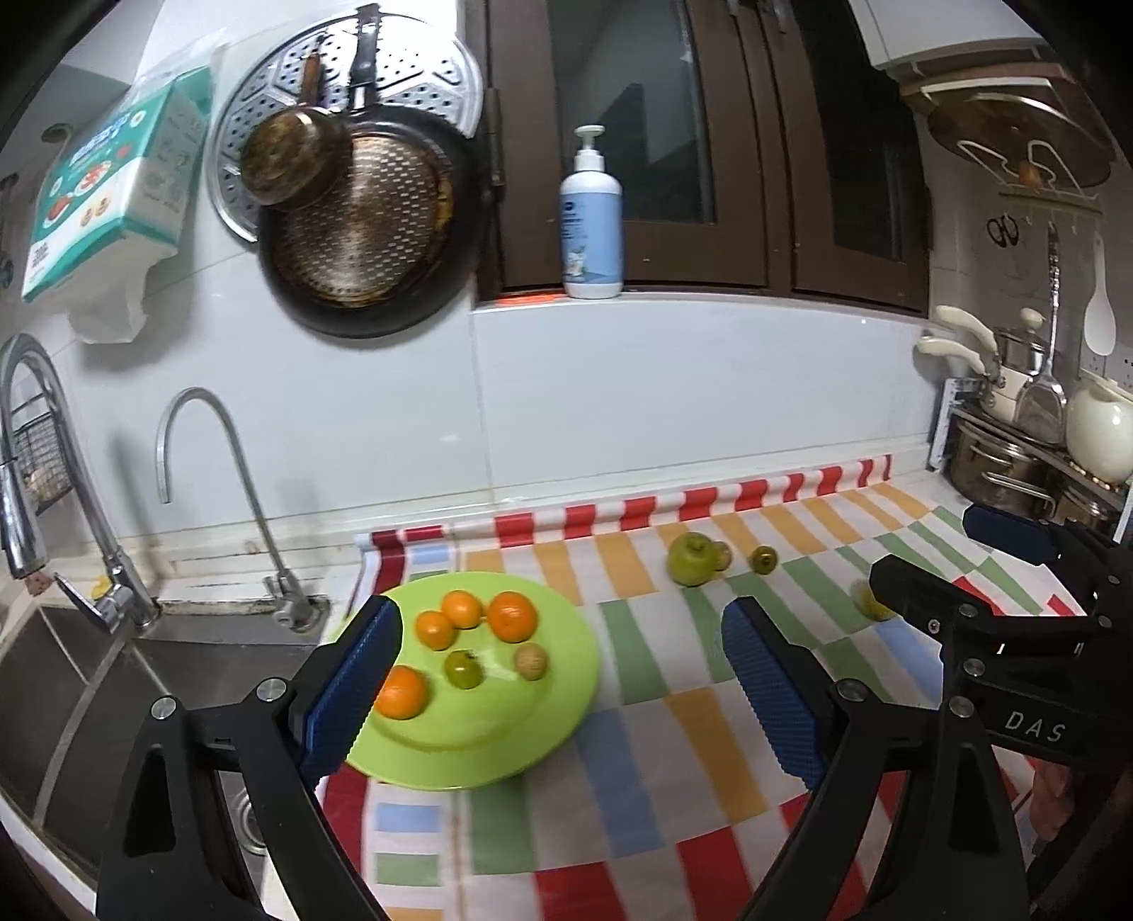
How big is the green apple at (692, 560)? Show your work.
Actual size ≈ 4.9 cm
Edges: (692, 532), (692, 586)
Size in the image = 586 - 532 = 54 px
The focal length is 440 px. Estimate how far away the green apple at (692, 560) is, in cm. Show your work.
Distance from the camera = focal length · actual size / size in the image = 440 · 4.9 / 54 = 39.9 cm
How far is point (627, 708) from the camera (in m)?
0.27
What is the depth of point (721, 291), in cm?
47.0
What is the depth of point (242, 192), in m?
0.27
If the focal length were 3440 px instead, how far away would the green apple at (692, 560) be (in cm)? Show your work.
Distance from the camera = focal length · actual size / size in the image = 3440 · 4.9 / 54 = 312.1 cm
